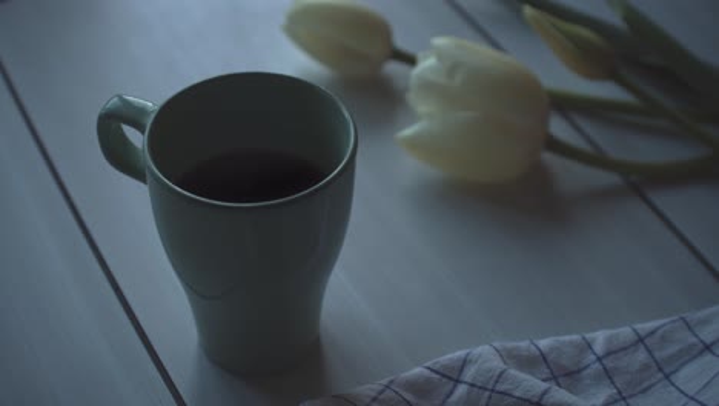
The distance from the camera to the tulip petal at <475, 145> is 27.7 inches.
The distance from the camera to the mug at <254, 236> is 22.3 inches.
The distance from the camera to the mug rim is 22.0 inches.
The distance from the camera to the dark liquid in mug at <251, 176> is 24.3 inches.
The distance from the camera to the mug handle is 24.0 inches.
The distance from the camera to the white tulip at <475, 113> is 27.5 inches.
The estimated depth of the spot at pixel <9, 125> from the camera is 29.4 inches.
